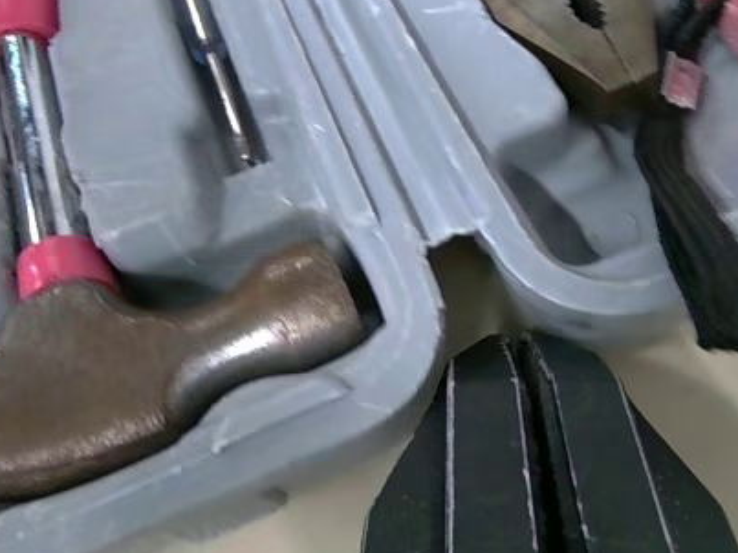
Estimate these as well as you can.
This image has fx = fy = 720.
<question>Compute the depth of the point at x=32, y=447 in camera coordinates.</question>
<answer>88 millimeters.</answer>
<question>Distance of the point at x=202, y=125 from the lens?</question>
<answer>113 millimeters.</answer>
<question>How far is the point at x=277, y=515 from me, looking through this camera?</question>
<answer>98 millimeters.</answer>
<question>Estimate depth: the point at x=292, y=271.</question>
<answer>92 millimeters.</answer>
